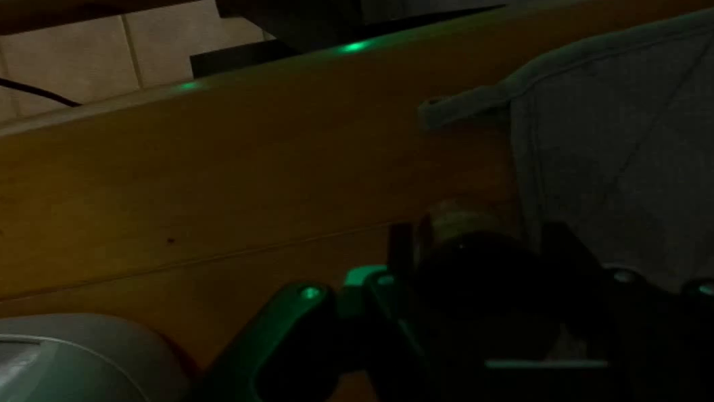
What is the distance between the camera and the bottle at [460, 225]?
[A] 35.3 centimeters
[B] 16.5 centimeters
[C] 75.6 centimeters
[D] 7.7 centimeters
B
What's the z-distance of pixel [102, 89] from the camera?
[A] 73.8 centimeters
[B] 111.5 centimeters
B
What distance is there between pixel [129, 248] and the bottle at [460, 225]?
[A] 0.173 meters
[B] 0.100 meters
A
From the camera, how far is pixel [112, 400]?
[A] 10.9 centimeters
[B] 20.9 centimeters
B
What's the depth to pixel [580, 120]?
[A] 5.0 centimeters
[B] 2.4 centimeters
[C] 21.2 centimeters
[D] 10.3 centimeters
C
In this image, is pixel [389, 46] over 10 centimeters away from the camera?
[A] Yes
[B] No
A
